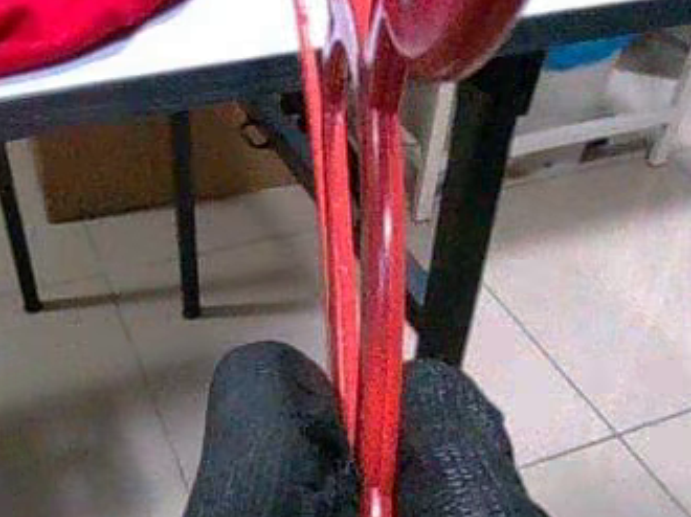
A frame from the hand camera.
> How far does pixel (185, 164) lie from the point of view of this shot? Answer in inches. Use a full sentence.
The distance between the lens and pixel (185, 164) is 40.3 in.
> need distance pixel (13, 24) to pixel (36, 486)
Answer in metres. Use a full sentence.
The straight-line distance between pixel (13, 24) and pixel (36, 486) is 0.765 m.
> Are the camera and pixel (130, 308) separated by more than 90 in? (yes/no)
No.
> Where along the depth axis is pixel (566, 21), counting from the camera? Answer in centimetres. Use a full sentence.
From the viewpoint of this photo, pixel (566, 21) is 35.7 cm away.
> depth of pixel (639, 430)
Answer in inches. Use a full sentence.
Along the camera's viewing axis, pixel (639, 430) is 42.4 in out.
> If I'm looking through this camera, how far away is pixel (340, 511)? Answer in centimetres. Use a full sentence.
The depth of pixel (340, 511) is 6.3 cm.
